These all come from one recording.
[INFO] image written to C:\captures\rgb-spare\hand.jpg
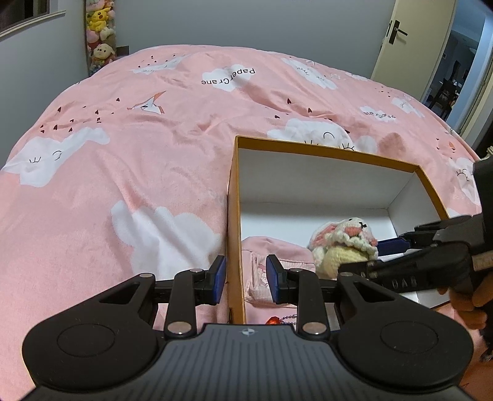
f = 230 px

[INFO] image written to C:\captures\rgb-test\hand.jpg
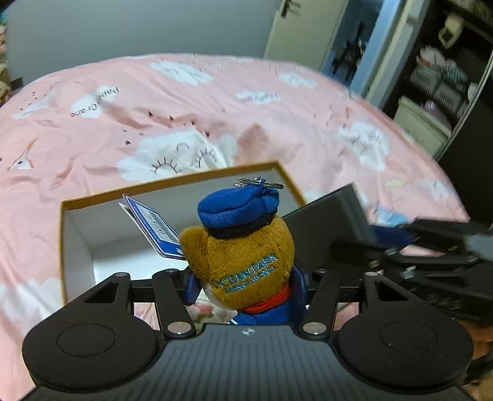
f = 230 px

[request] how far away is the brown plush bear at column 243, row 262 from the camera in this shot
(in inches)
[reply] 4.3 inches
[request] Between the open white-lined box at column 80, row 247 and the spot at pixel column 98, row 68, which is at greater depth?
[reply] the spot at pixel column 98, row 68
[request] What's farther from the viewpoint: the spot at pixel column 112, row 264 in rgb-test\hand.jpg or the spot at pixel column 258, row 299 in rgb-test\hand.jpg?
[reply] the spot at pixel column 112, row 264 in rgb-test\hand.jpg
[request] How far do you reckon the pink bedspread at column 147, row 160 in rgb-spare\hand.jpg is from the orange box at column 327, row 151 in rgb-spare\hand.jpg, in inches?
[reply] 9.4 inches
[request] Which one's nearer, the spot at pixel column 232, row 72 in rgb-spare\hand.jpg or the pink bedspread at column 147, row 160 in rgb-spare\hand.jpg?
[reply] the pink bedspread at column 147, row 160 in rgb-spare\hand.jpg
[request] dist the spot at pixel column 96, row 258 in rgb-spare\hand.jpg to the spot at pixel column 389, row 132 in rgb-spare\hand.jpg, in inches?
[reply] 19.7 inches
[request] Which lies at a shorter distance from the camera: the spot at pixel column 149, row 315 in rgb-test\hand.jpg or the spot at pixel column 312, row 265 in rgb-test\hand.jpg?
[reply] the spot at pixel column 312, row 265 in rgb-test\hand.jpg
